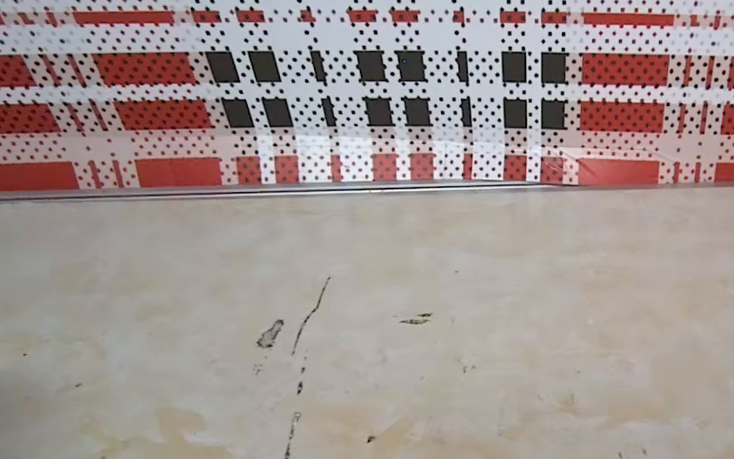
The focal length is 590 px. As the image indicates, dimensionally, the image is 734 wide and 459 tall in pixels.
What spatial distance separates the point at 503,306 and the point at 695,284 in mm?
114

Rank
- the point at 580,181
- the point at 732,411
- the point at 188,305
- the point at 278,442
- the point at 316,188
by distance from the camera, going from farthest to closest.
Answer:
the point at 316,188
the point at 580,181
the point at 188,305
the point at 278,442
the point at 732,411

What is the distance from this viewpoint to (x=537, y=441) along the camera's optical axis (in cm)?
24.1

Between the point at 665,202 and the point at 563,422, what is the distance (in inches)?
8.47

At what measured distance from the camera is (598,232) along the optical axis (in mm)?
370

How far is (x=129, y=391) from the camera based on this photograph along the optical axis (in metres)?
0.336

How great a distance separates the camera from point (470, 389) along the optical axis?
0.278 m

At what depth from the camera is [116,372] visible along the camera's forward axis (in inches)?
13.90

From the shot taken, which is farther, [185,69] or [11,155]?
[11,155]

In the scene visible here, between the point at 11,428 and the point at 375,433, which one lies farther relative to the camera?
the point at 11,428

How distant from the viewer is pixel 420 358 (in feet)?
1.006

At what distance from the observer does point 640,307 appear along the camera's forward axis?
0.983 ft

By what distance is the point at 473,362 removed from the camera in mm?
295

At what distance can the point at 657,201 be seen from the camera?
39.0 cm

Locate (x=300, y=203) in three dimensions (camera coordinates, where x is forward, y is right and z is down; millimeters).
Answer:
(495, -44, -16)

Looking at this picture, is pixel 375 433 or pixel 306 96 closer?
pixel 375 433

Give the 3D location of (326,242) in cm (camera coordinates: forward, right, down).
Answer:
(43.5, -2.3, 1.0)

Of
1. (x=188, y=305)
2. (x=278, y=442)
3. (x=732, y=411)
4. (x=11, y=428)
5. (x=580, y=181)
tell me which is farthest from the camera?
(x=580, y=181)

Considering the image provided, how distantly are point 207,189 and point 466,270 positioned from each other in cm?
25.1

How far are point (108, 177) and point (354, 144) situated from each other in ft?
0.639

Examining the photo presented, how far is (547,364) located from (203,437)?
16.2cm

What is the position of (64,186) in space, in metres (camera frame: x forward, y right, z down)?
(0.564, -0.221, -0.025)

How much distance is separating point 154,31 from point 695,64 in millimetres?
383
